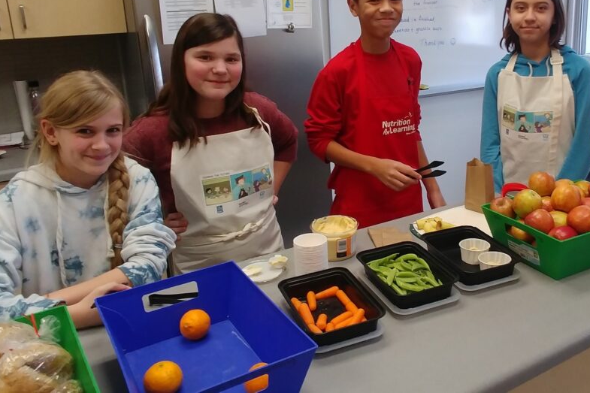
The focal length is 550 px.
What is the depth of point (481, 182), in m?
1.550
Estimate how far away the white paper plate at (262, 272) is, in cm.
124.1
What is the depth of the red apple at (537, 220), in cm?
119.9
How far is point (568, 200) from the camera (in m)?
1.246
